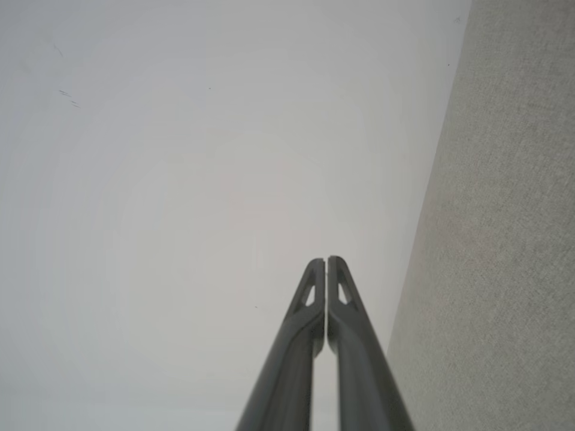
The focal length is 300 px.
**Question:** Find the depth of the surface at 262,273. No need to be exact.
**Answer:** Roughly 28 inches

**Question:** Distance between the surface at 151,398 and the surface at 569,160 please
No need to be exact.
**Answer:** Roughly 46 inches

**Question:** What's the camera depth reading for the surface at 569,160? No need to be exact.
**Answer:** Roughly 6 inches

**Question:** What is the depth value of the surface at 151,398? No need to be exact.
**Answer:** Roughly 38 inches

